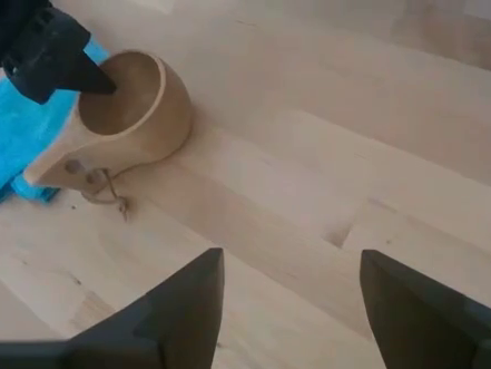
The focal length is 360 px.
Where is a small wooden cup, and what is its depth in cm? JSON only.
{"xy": [123, 135], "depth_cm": 29.2}
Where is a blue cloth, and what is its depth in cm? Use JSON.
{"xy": [1, 132], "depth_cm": 41.7}
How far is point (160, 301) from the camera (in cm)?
6.9
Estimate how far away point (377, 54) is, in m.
0.324
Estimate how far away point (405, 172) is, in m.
0.284
